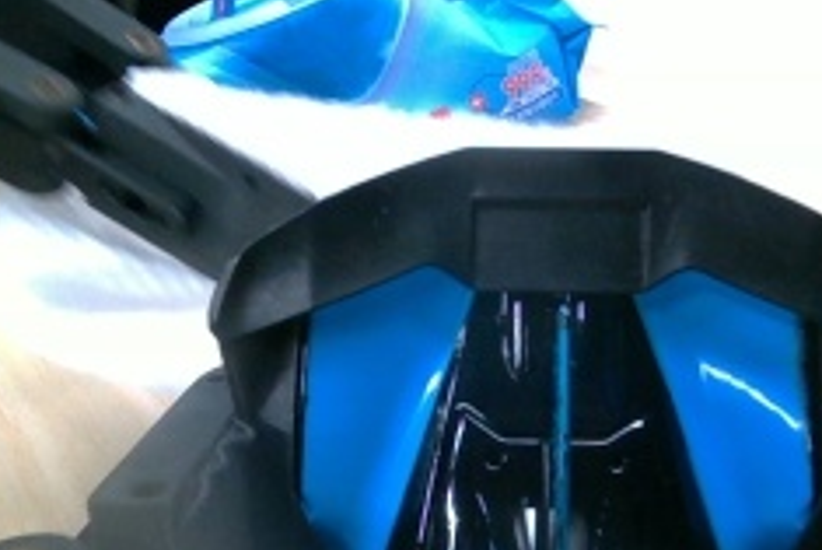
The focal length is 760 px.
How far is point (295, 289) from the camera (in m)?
0.074
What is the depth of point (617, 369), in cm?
7.6
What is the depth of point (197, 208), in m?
0.134
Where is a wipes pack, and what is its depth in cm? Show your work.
Position in the image: (390, 26)
Endpoints: (208, 1), (583, 51)
Span in pixels = sqrt((583 - 208)^2 + (51 - 1)^2) = 378 px
Physical span: about 15.5 cm
Distance from the camera = focal length * physical span / span in pixels = 760 * 15.5 / 378 = 31.2 cm
